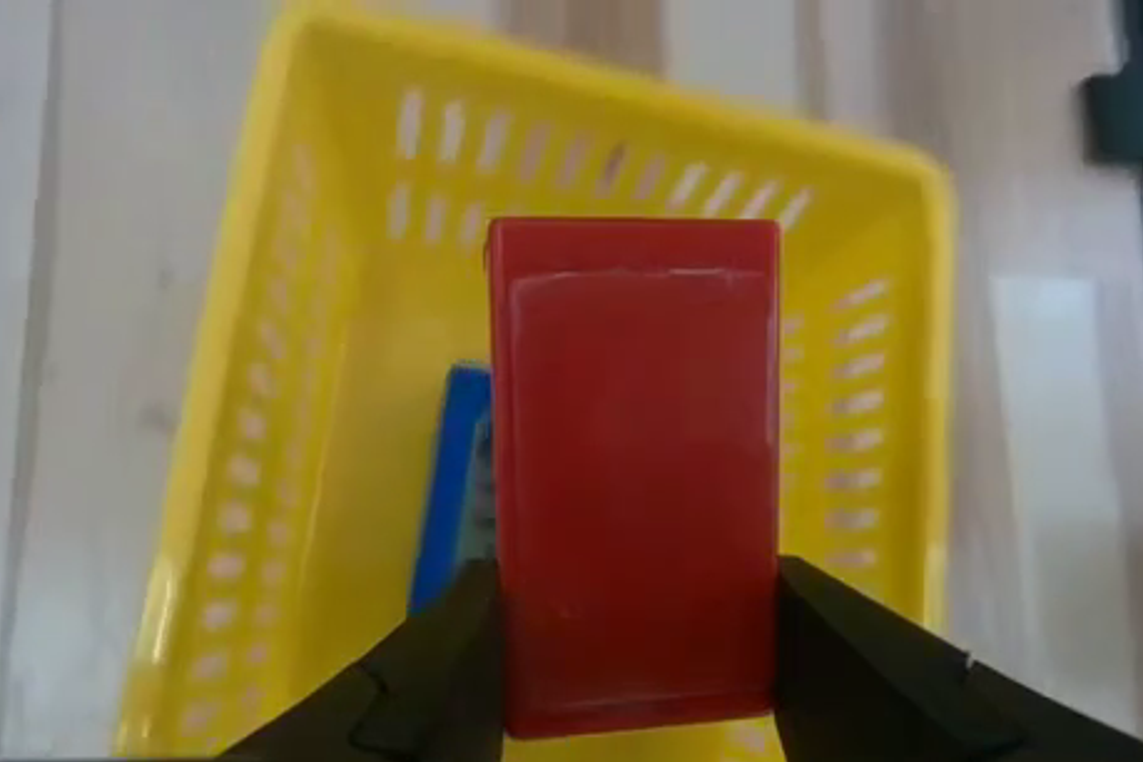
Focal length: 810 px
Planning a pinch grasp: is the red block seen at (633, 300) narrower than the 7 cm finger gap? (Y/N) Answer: Y
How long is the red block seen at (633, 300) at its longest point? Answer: ~60 mm
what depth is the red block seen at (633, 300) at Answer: ~92 mm
